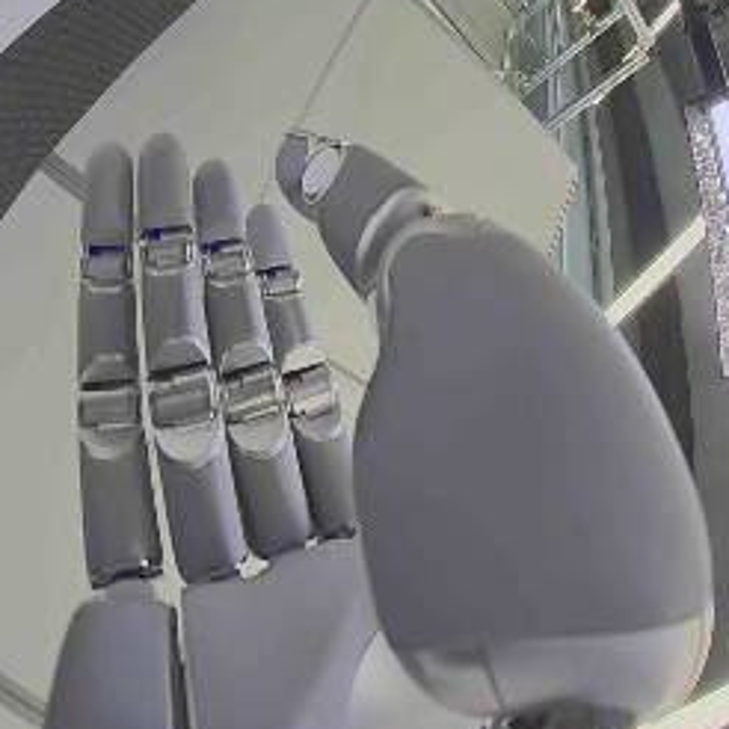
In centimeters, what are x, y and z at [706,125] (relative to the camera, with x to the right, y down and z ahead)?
(56.3, -29.7, 45.8)

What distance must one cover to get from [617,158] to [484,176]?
2.064 meters

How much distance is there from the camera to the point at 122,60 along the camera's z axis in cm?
33.0

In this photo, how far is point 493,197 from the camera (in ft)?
4.679

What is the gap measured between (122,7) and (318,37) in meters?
1.050

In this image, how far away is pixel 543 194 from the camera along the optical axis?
145.6 centimetres

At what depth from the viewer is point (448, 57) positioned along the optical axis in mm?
1220

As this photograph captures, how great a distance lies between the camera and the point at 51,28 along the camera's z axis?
0.192 meters

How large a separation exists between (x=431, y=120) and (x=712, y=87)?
97.9 centimetres

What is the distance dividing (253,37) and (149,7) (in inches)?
36.88

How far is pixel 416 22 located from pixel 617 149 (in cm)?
236.6

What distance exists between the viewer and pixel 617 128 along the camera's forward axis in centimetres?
258.9

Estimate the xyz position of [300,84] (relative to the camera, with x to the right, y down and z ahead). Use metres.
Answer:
(-0.217, -0.727, 1.171)

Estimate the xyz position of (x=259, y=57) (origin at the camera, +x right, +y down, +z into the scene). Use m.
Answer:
(-0.348, -0.772, 1.100)

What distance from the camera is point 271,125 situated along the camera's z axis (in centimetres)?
119.3

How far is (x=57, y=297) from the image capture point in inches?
30.33

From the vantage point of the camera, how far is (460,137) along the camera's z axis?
4.363ft

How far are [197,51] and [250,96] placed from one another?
0.689 ft

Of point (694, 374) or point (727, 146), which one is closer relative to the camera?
point (727, 146)
